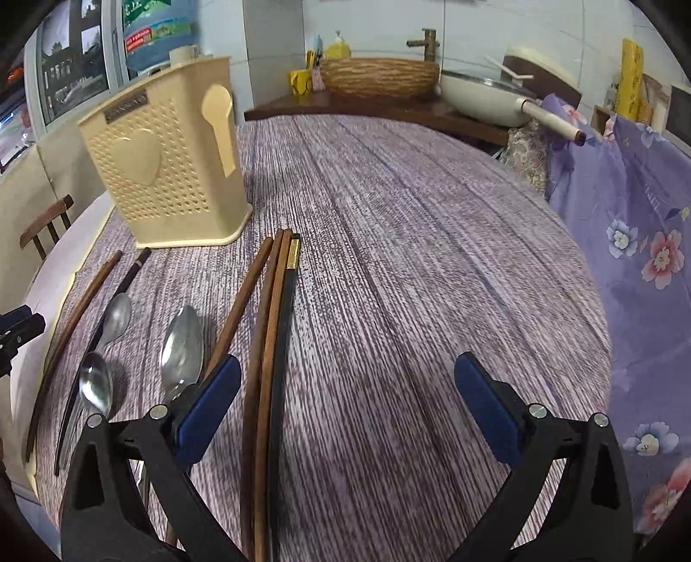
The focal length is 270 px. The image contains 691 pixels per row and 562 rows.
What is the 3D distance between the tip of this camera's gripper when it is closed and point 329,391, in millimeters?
24

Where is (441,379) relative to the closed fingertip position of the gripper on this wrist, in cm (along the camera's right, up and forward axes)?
(5.1, -1.8, 0.2)

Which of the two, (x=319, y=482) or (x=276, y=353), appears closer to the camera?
(x=319, y=482)

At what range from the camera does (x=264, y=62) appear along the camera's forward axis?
670 mm

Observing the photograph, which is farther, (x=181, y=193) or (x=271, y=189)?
(x=271, y=189)

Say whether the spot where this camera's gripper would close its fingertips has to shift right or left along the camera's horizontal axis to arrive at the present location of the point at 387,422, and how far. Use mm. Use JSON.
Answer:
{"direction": "right", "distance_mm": 20}

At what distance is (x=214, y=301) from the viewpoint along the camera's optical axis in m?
0.171

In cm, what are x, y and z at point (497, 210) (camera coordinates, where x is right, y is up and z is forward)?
(16.1, 7.4, 24.4)

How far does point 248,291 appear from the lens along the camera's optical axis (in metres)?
0.172

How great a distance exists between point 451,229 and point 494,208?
0.252 feet

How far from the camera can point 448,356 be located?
5.52 inches

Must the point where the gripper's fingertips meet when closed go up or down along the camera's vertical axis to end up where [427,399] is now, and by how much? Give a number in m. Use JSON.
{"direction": "down", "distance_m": 0.026}

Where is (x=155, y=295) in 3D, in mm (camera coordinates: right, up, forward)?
(-154, -13, 175)

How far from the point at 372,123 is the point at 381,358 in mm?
466

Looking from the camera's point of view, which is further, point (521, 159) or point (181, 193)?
point (521, 159)

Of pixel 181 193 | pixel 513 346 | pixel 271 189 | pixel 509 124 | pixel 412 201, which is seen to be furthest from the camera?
pixel 509 124

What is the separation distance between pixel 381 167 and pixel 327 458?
1.003ft

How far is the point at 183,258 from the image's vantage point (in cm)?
20.3

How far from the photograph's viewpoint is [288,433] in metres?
0.114

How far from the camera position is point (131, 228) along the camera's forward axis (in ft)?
0.652

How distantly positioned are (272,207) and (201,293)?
11.5 cm

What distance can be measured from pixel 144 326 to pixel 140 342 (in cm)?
1.4

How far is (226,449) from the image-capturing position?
0.105 meters

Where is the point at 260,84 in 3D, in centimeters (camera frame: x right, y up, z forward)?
(-29.7, 67.9, 71.1)

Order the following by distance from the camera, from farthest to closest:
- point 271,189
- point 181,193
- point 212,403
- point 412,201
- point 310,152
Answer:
1. point 310,152
2. point 271,189
3. point 412,201
4. point 181,193
5. point 212,403

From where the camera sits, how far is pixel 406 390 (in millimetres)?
128

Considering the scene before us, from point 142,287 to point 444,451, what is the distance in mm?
249
